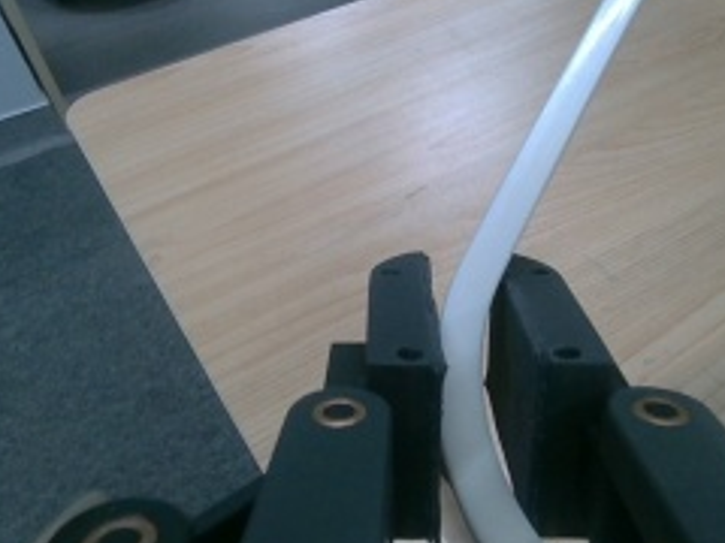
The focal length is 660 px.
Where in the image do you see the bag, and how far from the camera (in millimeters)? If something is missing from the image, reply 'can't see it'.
can't see it

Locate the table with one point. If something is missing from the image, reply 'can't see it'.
321,167

